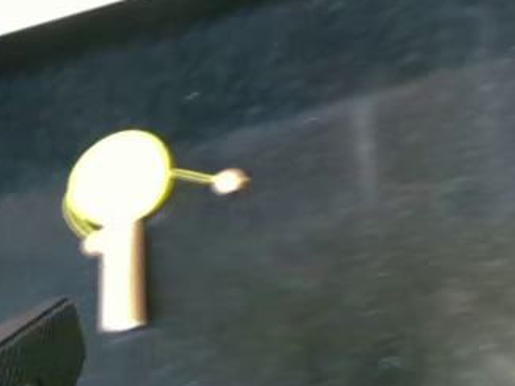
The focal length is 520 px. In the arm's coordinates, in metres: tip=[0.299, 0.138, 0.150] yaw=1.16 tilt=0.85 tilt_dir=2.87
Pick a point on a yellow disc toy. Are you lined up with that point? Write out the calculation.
Yellow disc toy: pixel (120, 209)
Spot straight below the gripper: (373, 328)
Gap right in the image ≈ -0.131 m
Gap up in the image ≈ 0.054 m
Image right, in the arm's axes = (cos(yaw), sin(yaw)) = (cos(1.16), sin(1.16)) = (0.399, 0.917)
Image up, in the arm's axes = (-sin(yaw), cos(yaw)) = (-0.917, 0.399)
Move = gap right * image right + gap up * image up = -0.131 * (0.399, 0.917) + 0.054 * (-0.917, 0.399) = (-0.102, -0.099) m
Target = tip + move = (0.299, 0.138) + (-0.102, -0.099) = (0.197, 0.039) m
Length of the move = sqrt((-0.102)^2 + (-0.099)^2) = 0.142 m
Lined up (within 0.02 m)? 0.142 >= 0.02, so no
